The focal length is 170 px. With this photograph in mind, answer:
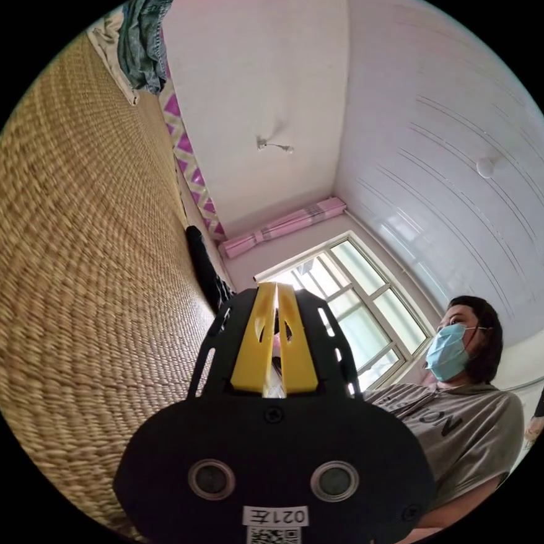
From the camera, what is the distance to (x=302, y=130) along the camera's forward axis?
92.25 inches

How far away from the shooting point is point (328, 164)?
3.16 m

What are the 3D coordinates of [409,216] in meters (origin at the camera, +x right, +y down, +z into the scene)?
(2.426, -1.022, 2.405)

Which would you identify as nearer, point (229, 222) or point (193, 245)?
point (193, 245)

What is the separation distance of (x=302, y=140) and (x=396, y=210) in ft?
6.92

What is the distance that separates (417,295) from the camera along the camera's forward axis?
2634 mm

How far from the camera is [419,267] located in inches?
102.45

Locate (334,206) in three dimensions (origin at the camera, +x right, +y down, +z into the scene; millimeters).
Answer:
(1417, -1517, 3651)

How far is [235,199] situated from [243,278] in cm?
144.5

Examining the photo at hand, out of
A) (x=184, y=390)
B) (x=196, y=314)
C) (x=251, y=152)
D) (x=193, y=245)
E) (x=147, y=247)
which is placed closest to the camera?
(x=184, y=390)

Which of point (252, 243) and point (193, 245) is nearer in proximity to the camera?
point (193, 245)

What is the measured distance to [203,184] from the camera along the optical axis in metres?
2.48

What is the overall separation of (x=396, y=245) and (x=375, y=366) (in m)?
2.36

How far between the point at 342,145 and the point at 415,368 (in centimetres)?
449.3

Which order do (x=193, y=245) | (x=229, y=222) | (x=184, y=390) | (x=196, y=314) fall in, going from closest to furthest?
(x=184, y=390) → (x=196, y=314) → (x=193, y=245) → (x=229, y=222)

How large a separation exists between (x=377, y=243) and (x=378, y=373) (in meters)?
2.60

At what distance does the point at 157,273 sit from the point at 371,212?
154.14 inches

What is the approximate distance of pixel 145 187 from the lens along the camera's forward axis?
387 millimetres

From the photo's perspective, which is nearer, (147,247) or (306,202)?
(147,247)

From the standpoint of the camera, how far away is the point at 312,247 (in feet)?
11.12

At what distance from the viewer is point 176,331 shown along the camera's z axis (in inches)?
10.85

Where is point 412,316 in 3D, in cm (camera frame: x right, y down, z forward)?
(273.7, 84.6, 263.4)

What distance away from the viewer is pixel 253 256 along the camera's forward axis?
3.30 meters
